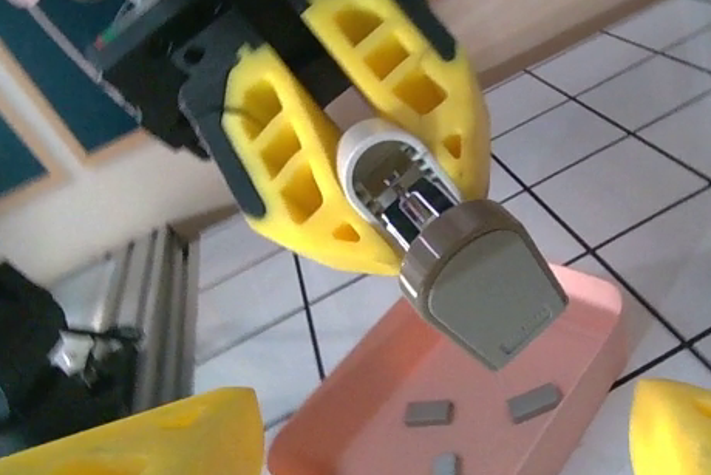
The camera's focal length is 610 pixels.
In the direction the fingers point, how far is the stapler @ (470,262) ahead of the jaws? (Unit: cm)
approximately 2.9 centimetres
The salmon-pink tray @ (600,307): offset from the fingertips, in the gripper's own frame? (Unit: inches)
3.6 inches to the right / 5.4 inches down / 8.1 inches forward
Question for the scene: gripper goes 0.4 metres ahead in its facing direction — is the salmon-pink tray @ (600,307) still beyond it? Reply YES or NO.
NO
